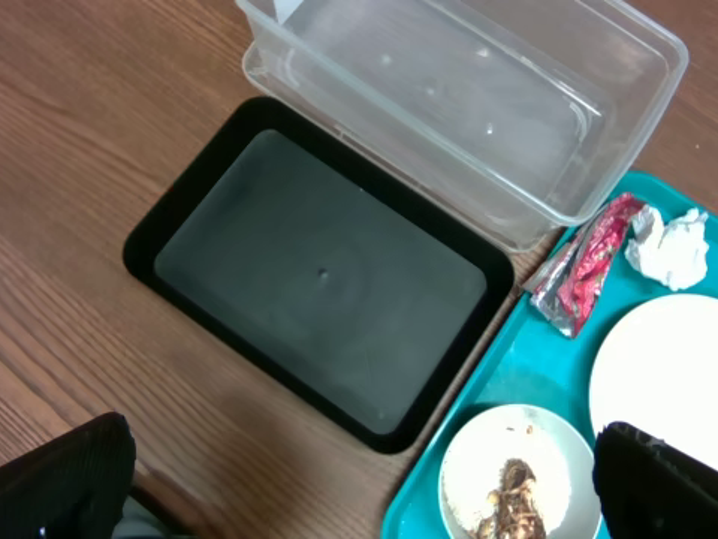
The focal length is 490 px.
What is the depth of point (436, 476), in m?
0.381
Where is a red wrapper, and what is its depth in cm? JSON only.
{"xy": [566, 283], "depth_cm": 40.2}
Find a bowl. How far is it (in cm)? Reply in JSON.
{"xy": [516, 431], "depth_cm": 38.4}
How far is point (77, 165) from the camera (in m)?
0.421
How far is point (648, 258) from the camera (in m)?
0.407
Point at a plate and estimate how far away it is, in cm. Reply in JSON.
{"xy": [696, 376], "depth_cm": 40.9}
